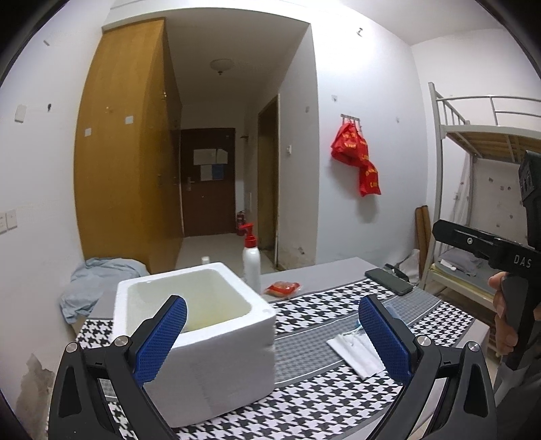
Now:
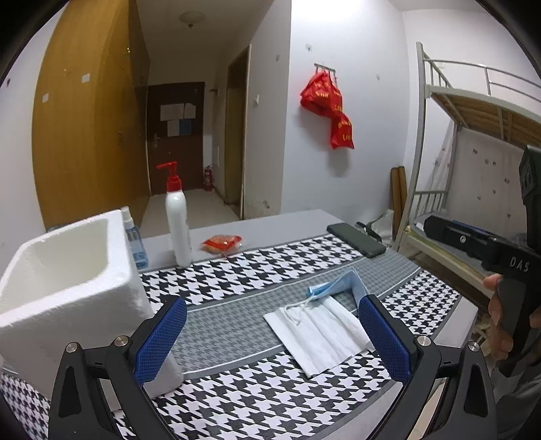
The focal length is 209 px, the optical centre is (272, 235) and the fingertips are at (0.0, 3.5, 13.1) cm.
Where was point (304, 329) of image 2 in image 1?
[357, 348]
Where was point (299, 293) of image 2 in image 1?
[350, 325]
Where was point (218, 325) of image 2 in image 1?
[294, 350]
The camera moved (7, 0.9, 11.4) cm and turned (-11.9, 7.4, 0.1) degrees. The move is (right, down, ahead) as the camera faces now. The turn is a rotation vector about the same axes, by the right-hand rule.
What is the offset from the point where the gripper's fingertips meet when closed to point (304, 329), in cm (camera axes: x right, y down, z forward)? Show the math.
Same point in image 1: (357, 348)
Lens distortion: too large to triangulate
Depth by eye ≈ 26.8 cm
Right of the camera ≈ 4.5 cm
Down from the camera ≈ 13.0 cm
From the fingertips = (right, down, depth) - fingertips = (4.5, 13.0, 26.8) - (0.0, 3.5, 13.1) = (4.5, 9.5, 13.7) cm
Would the fingertips close on that exact spot? no
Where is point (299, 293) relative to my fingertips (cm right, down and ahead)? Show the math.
Same point in image 1: (350, 325)
Lens distortion: too large to triangulate
Depth by eye ≈ 34.1 cm
Right of the camera ≈ 4.5 cm
Down from the camera ≈ 9.7 cm
From the fingertips = (right, down, depth) - fingertips = (4.5, 9.7, 34.1) - (0.0, 3.5, 13.1) = (4.5, 6.2, 21.0) cm
Would the fingertips close on that exact spot? no
